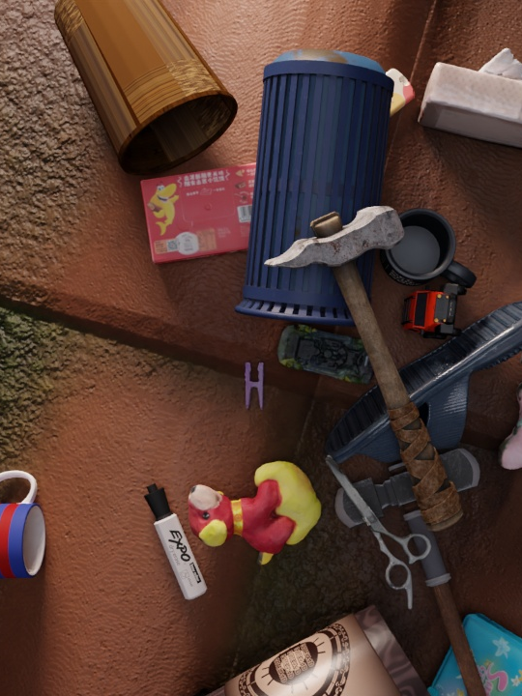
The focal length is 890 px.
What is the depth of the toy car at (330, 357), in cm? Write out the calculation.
Opposite edges: (277, 344), (371, 368)
True size ≈ 10.2 cm
Size in pixels = √((371 − 277)² + (368 − 344)²) = 97 px
Depth = focal length × true size ÷ size in pixels = 890 × 10.2 ÷ 97 = 93.6 cm
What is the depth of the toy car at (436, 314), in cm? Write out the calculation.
Opposite edges: (402, 310), (456, 310)
True size ≈ 5.5 cm
Size in pixels = 456 − 402 = 54 px
Depth = focal length × true size ÷ size in pixels = 890 × 5.5 ÷ 54 = 90.6 cm
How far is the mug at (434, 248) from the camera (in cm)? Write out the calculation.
Opposite edges: (386, 272), (473, 272)
True size ≈ 9.0 cm
Size in pixels = 473 − 386 = 87 px
Depth = focal length × true size ÷ size in pixels = 890 × 9.0 ÷ 87 = 92.1 cm
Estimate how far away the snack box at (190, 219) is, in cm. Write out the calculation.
Opposite edges: (145, 221), (252, 205)
True size ≈ 11.4 cm
Size in pixels = √((252 − 145)² + (221 − 205)²) = 108 px
Depth = focal length × true size ÷ size in pixels = 890 × 11.4 ÷ 108 = 93.9 cm
